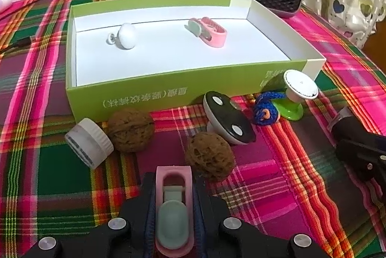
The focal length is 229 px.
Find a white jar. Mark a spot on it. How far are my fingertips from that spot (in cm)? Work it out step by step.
Where the fingertips would meet: at (172, 180), depth ≈ 13.1 cm
White jar: at (89, 141), depth ≈ 12.0 cm
Forward = object depth − fingertip depth = 12.0 − 13.1 = -1.1 cm
Right of the fingertips ≈ -4.6 cm
Down from the fingertips ≈ -2.3 cm
Straight-line distance = √(forward² + right² + down²) = √((-1.1)² + (-4.6)² + (-2.3)²) = 5.3 cm
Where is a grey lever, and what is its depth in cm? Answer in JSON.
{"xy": [173, 217], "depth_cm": 9.6}
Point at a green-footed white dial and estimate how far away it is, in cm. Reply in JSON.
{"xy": [299, 87], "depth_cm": 16.0}
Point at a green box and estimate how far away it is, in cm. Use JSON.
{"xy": [135, 90], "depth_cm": 14.4}
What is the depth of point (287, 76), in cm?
16.6
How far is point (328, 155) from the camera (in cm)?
15.8
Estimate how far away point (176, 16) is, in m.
0.263
